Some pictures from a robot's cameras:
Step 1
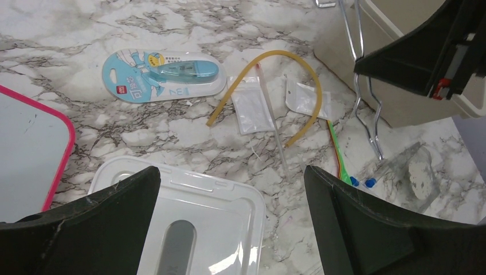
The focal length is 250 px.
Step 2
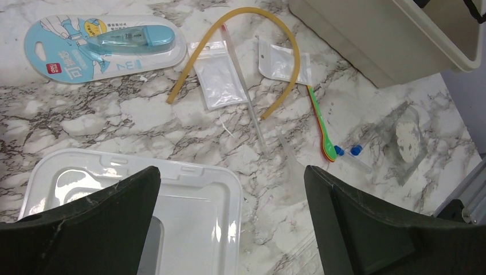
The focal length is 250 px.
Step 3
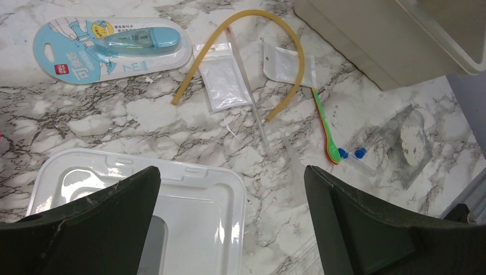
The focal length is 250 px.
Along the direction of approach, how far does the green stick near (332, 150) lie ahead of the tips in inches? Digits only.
6.1
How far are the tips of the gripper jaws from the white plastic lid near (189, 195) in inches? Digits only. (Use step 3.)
5.9
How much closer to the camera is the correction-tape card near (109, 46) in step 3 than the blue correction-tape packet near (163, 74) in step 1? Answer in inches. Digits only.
2.3
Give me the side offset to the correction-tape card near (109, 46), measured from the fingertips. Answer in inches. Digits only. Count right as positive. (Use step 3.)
-5.7
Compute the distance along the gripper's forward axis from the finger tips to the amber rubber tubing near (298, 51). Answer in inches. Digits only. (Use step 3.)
11.1
